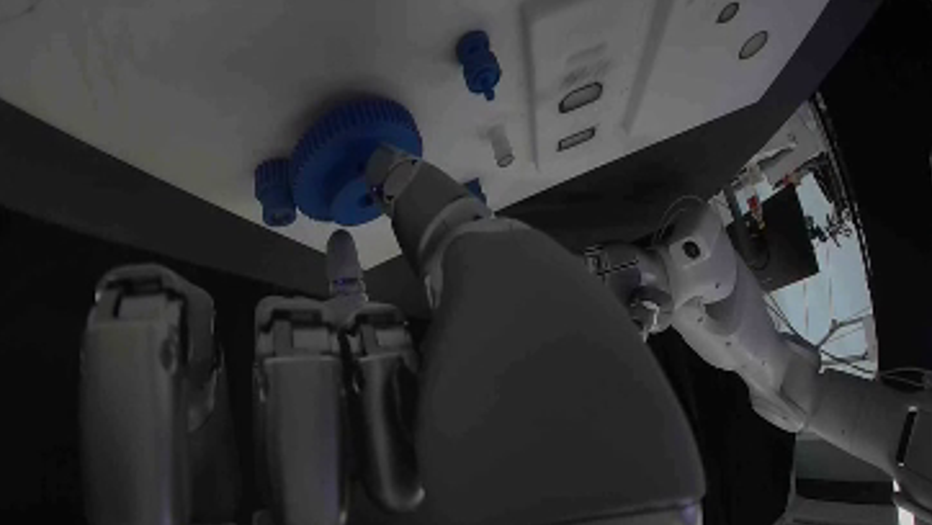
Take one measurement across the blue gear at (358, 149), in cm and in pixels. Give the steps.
Actual span ≈ 5.6 cm
Edge pixels: (311, 218), (392, 102)
Span in the image = √((392 − 311)² + (218 − 102)²) = 141 px
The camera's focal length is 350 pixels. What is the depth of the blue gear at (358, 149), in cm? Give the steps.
Distance = focal length × actual span ÷ span in the image = 350 × 5.6 ÷ 141 = 13.9 cm
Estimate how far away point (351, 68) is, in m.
0.118
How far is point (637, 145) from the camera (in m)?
0.232
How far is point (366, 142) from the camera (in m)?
0.135
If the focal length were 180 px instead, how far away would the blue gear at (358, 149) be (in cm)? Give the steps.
Distance = focal length × actual span ÷ span in the image = 180 × 5.6 ÷ 141 = 7.1 cm
